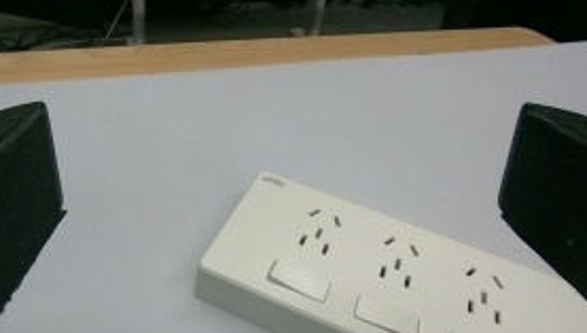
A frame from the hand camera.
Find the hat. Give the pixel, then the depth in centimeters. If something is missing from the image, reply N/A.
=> N/A
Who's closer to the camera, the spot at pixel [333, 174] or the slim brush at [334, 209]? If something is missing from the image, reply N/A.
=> N/A
